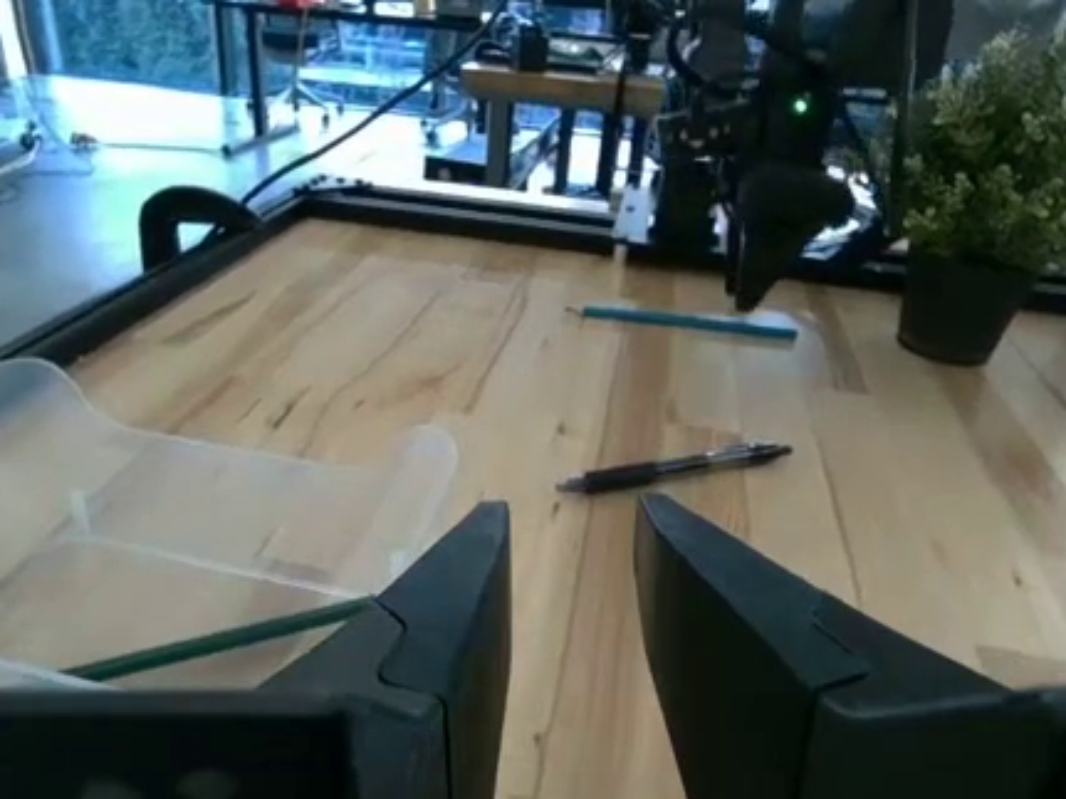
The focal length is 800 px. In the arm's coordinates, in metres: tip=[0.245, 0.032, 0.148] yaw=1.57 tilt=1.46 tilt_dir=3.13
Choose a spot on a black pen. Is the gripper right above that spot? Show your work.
Black pen: at (753, 451)
Where the gripper would land: below the picture
Error right in the picture ≈ 0.146 m
Error up in the picture ≈ 0.294 m
Picture right, in the arm's axes = (cos(yaw), sin(yaw)) = (cos(1.57), sin(1.57)) = (0.001, 1.000)
Picture up, in the arm's axes = (-sin(yaw), cos(yaw)) = (-1.000, 0.001)
Move = error right · picture right + error up · picture up = 0.146 · (0.001, 1.000) + 0.294 · (-1.000, 0.001) = (-0.294, 0.146) m
New position = tip + move = (0.245, 0.032) + (-0.294, 0.146) = (-0.049, 0.178) m
Distance to move = √((-0.294)² + 0.146²) = 0.328 m
Lined up (within 0.02 m)? 0.328 ≥ 0.02, so no
